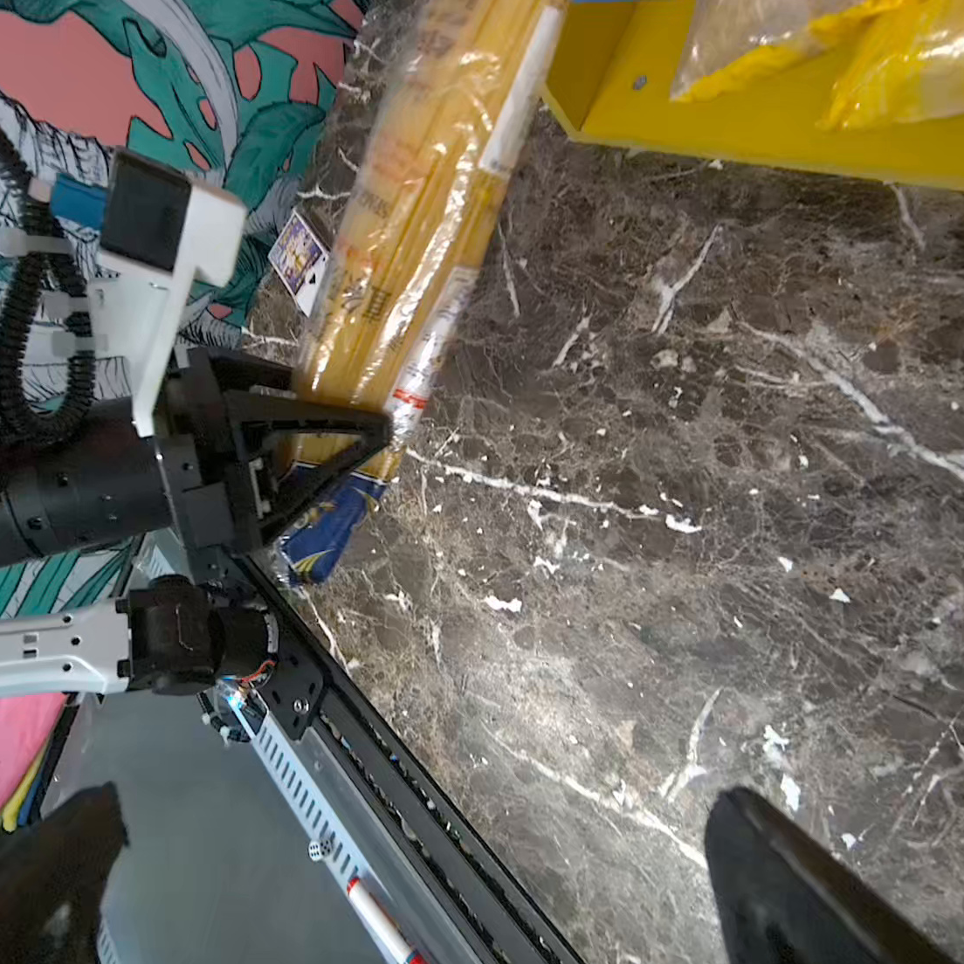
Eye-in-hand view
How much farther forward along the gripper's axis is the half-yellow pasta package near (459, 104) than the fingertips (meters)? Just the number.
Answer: 0.181
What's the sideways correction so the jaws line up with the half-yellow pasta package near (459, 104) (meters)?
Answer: right by 0.016
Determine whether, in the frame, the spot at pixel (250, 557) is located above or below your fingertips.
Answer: above
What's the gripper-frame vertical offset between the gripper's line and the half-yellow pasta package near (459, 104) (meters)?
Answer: up by 0.106
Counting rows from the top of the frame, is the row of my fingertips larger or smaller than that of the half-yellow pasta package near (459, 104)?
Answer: larger
